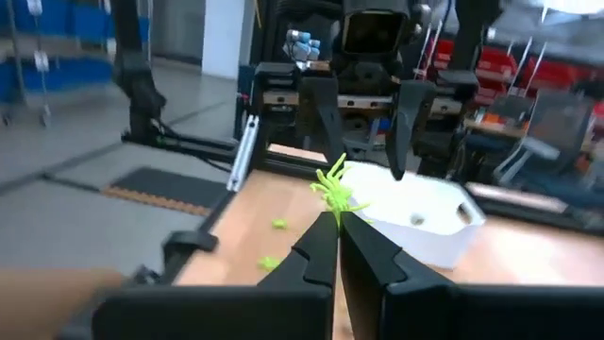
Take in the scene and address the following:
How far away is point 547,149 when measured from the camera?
6.672 ft

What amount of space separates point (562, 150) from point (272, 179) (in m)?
2.516

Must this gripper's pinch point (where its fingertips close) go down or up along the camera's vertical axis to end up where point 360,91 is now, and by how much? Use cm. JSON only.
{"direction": "up", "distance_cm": 8.7}

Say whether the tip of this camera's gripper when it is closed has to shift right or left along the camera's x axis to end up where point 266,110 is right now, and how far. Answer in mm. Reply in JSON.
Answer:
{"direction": "left", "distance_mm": 46}

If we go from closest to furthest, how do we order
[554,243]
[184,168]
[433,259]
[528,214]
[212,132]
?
[433,259] → [554,243] → [528,214] → [184,168] → [212,132]

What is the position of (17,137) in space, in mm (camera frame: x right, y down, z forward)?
(-2364, -270, 2491)

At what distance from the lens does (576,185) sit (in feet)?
7.128

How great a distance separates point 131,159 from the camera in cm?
248.9

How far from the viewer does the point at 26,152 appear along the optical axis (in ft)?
7.473

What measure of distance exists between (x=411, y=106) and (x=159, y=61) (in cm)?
543.5

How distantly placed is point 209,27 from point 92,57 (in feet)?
6.145

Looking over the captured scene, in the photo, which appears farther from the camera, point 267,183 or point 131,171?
point 131,171

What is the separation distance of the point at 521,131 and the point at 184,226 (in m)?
2.541

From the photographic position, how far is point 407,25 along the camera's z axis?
0.761 feet

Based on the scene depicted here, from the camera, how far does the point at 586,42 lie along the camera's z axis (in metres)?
3.186

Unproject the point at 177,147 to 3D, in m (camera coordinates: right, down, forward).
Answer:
(-0.264, -0.047, 0.636)

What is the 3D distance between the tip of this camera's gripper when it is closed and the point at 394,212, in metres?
0.446

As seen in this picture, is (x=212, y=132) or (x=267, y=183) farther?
(x=212, y=132)

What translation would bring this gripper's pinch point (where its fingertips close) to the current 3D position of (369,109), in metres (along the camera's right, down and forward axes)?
(0.047, -0.073, 0.161)

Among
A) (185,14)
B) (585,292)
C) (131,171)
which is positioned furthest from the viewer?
(185,14)

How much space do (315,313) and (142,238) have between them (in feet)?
5.956

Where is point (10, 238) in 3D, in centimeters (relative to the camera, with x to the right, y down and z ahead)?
(-140.1, 32.5, 144.5)

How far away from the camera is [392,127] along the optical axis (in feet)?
0.796

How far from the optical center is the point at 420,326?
0.144 ft

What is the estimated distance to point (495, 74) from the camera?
134.05 inches

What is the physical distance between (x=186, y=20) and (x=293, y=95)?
16.878 feet

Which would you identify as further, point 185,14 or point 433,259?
point 185,14
